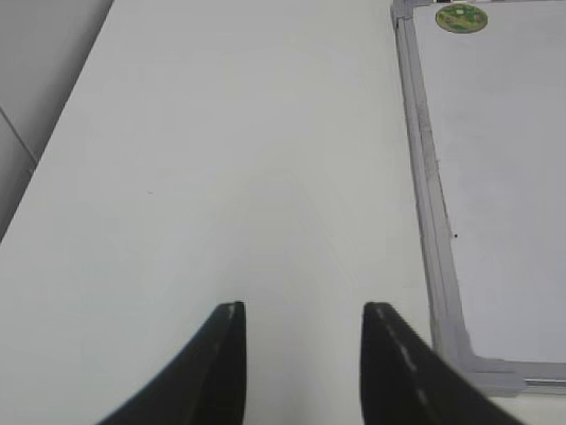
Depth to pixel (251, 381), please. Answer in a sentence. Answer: The camera depth at pixel (251, 381) is 360mm.
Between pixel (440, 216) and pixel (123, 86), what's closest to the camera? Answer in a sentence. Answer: In the comparison between pixel (440, 216) and pixel (123, 86), the closer to the camera is pixel (440, 216).
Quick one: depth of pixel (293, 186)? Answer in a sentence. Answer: In this image, the depth of pixel (293, 186) is roughly 465mm.
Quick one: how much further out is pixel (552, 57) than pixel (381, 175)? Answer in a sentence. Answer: The additional distance from the camera to pixel (552, 57), beyond pixel (381, 175), is 71mm.
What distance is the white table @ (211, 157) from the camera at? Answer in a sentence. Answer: Along the camera's viewing axis, the white table @ (211, 157) is 496mm out.
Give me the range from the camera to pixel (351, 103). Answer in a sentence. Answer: The estimated depth of pixel (351, 103) from the camera is 526mm.
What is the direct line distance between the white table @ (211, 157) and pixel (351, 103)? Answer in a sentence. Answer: The direct distance between the white table @ (211, 157) and pixel (351, 103) works out to 152mm.
